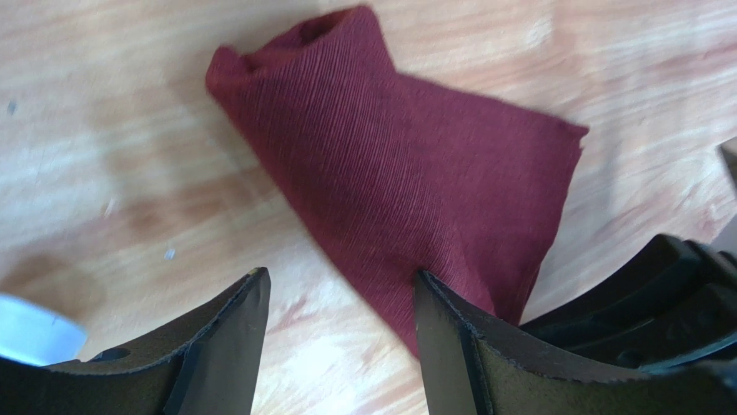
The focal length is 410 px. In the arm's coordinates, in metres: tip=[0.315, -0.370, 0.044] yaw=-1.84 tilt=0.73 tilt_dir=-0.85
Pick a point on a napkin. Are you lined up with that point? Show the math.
Napkin: pixel (406, 169)
Spot straight below the gripper: (309, 253)
Gap right in the image ≈ 0.016 m
Gap up in the image ≈ 0.042 m
Image right, in the arm's axes = (cos(yaw), sin(yaw)) = (cos(-1.84), sin(-1.84)) = (-0.266, -0.964)
Image up, in the arm's axes = (-sin(yaw), cos(yaw)) = (0.964, -0.266)
Move = gap right × image right + gap up × image up = 0.016 × (-0.266, -0.964) + 0.042 × (0.964, -0.266) = (0.036, -0.027) m
Target = tip + move = (0.315, -0.370) + (0.036, -0.027) = (0.351, -0.397) m
Distance to move = √(0.036² + (-0.027)²) = 0.045 m
Lined up (within 0.02 m)? 0.045 ≥ 0.02, so no
